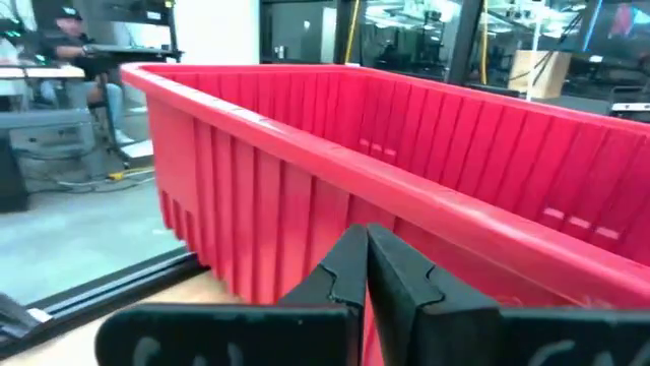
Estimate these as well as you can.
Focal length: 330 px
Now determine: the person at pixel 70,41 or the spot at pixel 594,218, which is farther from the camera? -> person at pixel 70,41
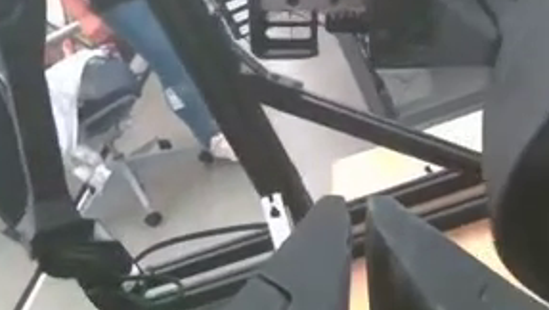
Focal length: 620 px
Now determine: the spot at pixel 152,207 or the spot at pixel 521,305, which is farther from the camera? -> spot at pixel 152,207
